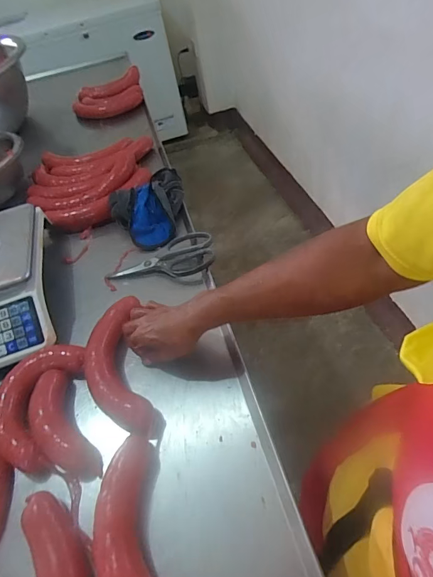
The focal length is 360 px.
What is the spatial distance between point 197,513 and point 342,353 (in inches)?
43.68

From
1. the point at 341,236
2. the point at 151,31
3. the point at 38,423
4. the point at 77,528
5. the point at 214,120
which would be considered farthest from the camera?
the point at 214,120

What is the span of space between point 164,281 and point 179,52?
7.521 ft

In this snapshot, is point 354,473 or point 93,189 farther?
point 93,189

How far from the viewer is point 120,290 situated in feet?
2.203

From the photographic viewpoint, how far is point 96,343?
54.3cm

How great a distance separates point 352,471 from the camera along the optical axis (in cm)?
43.9

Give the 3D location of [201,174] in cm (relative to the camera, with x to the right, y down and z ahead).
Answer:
(-9.4, -70.2, 222.6)

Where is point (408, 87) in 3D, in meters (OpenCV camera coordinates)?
(0.482, -0.504, 0.910)

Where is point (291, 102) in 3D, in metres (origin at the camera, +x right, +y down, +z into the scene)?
(0.266, -0.659, 1.287)

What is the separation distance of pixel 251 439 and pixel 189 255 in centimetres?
33.6

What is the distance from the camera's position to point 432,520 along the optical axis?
23.3 centimetres

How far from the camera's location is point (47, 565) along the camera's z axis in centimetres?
37.6

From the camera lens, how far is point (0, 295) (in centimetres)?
56.8

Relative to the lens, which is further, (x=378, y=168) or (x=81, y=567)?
(x=378, y=168)

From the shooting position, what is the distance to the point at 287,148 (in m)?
1.679

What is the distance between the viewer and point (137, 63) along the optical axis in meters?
2.243

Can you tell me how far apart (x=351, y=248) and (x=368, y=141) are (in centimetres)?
84.7

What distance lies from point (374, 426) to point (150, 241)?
494 mm

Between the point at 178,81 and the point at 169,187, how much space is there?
2.239 meters

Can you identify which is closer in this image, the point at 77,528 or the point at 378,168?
the point at 77,528

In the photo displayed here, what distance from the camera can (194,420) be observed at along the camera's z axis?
1.572 feet

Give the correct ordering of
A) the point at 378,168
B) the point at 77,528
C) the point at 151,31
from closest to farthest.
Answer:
the point at 77,528
the point at 378,168
the point at 151,31
